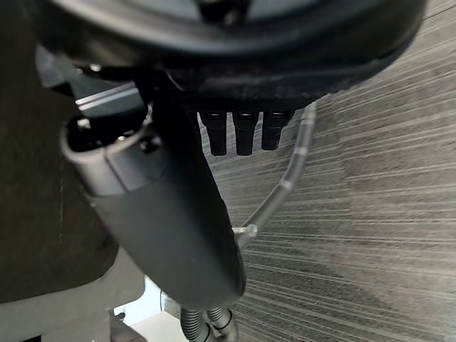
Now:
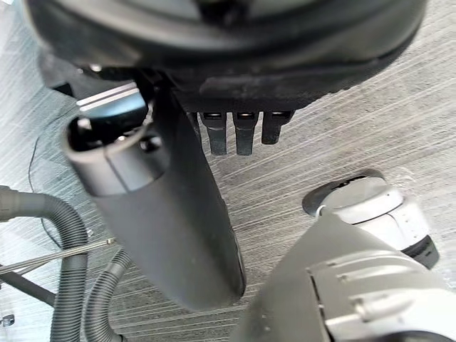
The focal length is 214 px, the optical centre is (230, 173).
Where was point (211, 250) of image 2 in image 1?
on the gripper
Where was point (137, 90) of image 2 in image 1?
on the gripper
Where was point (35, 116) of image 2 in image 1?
hidden
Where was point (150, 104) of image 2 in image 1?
on the gripper
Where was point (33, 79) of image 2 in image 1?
hidden
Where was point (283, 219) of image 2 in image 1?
[424, 248]
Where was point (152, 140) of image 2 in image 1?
on the gripper
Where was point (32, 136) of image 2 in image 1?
hidden
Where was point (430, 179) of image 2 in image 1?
out of view
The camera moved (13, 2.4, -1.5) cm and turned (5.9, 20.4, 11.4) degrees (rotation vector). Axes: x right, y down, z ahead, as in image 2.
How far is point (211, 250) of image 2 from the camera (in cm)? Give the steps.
Match in image 1: it moves with the camera, so can't triangulate
Depth by eye ≈ 6.5 cm
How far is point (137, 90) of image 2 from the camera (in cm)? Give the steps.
Match in image 1: it moves with the camera, so can't triangulate
Depth by eye ≈ 4.8 cm
